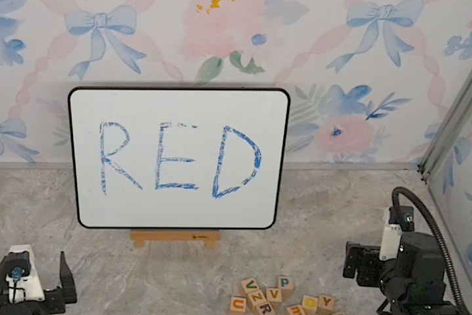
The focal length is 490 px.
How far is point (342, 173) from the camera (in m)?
1.226
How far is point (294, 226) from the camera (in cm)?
112.7
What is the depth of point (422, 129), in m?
1.197
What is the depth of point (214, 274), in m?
1.047
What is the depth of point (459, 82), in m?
1.082
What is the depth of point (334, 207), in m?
1.161
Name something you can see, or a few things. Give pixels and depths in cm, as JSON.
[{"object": "wooden whiteboard easel stand", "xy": [210, 237], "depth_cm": 104.1}, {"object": "whiteboard with blue RED", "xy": [143, 158], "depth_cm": 98.4}]
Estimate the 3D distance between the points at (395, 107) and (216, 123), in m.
0.477
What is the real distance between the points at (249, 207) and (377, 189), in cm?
38.9
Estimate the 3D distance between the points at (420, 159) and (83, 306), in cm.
92.6
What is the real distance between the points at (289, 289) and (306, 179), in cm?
34.3
